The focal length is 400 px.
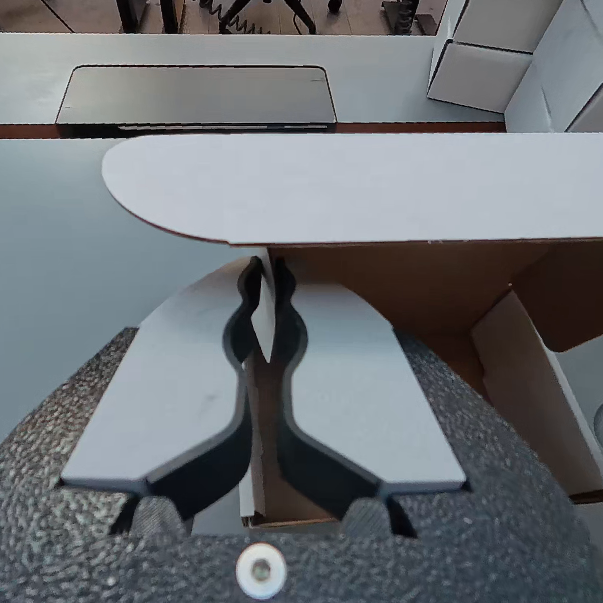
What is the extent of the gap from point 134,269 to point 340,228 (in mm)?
222

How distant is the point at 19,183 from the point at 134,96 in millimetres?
140

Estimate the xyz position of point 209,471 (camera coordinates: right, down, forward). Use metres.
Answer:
(-0.016, 0.029, 0.068)

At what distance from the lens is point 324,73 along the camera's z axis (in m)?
0.419

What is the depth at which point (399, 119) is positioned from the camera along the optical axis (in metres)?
0.390

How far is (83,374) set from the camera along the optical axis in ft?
0.256

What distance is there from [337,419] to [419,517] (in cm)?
2.0

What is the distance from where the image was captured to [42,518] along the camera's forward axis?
0.055 metres

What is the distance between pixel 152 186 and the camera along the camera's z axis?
0.305 ft

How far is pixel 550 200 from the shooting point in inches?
3.96

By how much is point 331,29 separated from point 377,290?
2090mm

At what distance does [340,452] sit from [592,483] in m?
0.180

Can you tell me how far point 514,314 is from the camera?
22.1cm

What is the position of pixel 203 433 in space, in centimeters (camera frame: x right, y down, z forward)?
(-1.7, 2.3, 6.9)

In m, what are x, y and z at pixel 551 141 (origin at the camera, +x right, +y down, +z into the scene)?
(0.068, -0.044, 0.117)

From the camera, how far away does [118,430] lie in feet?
0.223

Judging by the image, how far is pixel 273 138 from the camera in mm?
109
